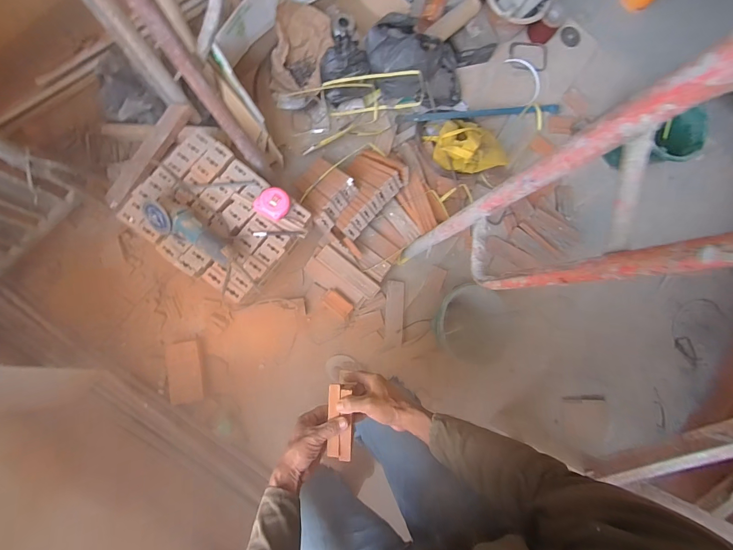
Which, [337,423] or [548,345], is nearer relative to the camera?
[337,423]

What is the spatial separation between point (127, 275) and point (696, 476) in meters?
1.949

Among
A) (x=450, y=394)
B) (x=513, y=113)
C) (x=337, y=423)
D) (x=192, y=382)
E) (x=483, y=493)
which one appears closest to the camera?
(x=483, y=493)

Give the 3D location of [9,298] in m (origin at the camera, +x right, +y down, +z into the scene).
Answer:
(-1.055, 0.070, 1.021)

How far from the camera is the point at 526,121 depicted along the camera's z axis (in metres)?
1.399

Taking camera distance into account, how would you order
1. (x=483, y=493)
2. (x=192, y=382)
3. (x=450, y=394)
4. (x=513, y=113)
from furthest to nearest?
1. (x=513, y=113)
2. (x=450, y=394)
3. (x=192, y=382)
4. (x=483, y=493)

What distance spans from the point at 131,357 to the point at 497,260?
131.6cm

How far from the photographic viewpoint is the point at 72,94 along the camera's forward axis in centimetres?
118.4

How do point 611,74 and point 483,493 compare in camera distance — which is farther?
point 611,74

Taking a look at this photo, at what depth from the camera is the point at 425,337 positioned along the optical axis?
126.1 centimetres

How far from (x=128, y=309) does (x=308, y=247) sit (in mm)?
618

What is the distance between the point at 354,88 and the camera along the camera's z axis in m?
1.283

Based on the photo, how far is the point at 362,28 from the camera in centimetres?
130.3

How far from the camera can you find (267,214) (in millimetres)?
980

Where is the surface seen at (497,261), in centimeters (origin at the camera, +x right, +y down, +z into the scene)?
(50.3, -5.3, 132.6)

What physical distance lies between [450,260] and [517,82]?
810mm

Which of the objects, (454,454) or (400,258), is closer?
(454,454)

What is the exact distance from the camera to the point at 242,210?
100.6 cm

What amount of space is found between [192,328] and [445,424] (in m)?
0.965

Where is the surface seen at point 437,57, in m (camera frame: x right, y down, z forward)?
(0.246, -0.754, 1.201)

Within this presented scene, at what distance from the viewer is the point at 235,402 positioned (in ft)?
3.681

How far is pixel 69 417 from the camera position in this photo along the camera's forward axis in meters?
0.891

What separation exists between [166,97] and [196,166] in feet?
0.927
